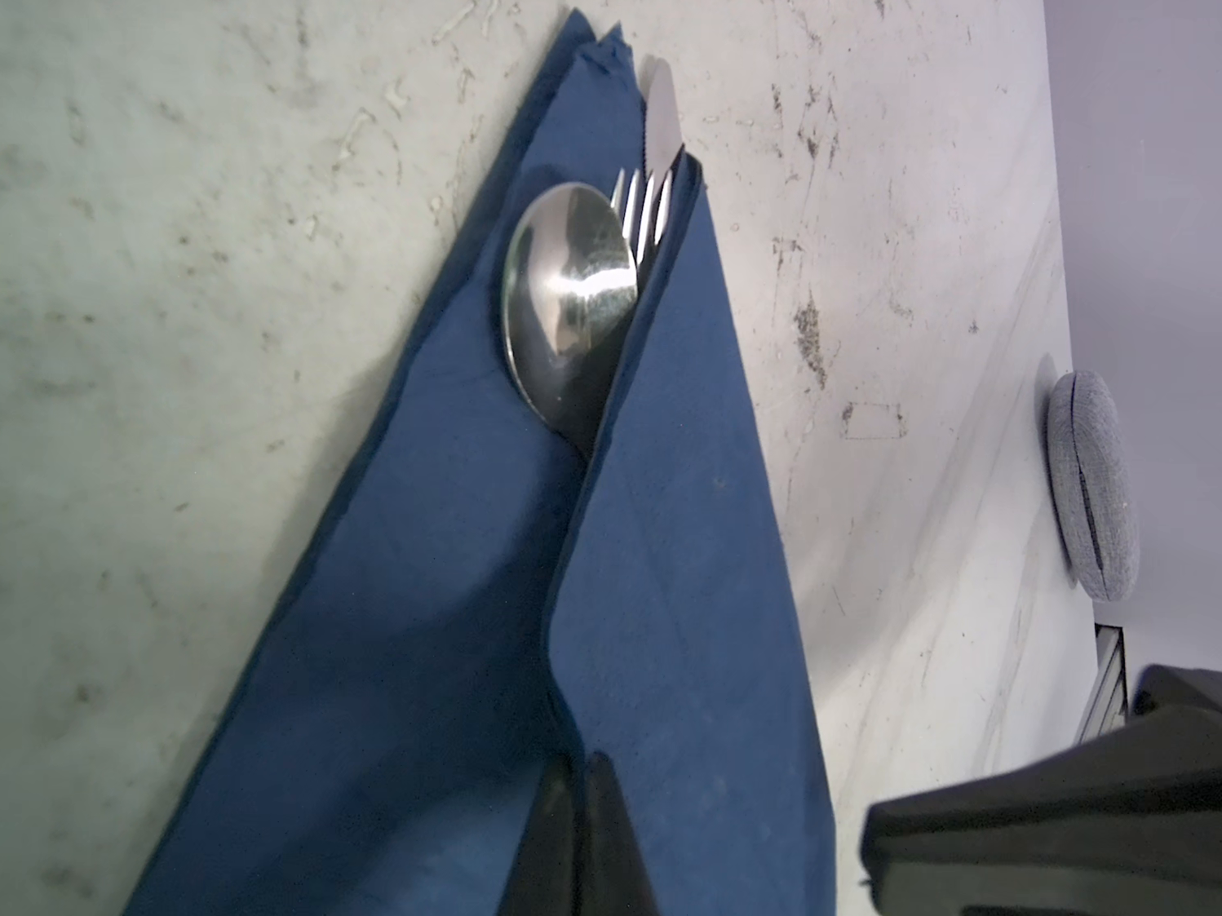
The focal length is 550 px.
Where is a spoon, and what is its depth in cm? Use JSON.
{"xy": [572, 282], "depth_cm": 11.2}
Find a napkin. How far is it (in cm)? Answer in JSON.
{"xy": [458, 673], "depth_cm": 10.3}
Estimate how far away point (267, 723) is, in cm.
8.7
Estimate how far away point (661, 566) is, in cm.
12.5
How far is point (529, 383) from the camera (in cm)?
10.9
